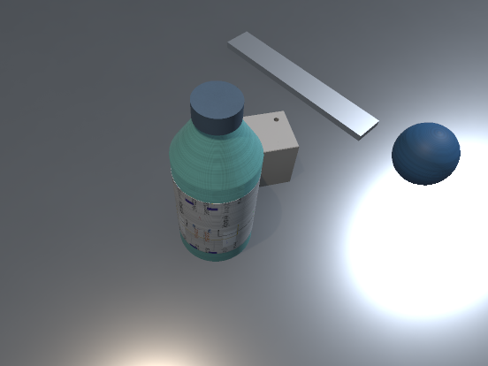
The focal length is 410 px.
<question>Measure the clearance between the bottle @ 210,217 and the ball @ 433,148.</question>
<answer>about 14 centimetres</answer>
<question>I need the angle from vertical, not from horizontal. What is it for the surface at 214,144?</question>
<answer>about 31°</answer>
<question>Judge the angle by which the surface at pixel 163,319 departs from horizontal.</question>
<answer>about 0°</answer>
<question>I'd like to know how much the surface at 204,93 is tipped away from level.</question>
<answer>about 0°</answer>
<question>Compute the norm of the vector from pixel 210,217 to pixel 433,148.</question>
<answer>about 20 centimetres</answer>
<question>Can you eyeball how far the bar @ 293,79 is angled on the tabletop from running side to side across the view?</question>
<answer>about 46°</answer>
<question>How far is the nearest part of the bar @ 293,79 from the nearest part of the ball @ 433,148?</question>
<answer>about 3 centimetres</answer>
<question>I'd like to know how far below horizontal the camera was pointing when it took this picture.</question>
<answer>about 54°</answer>
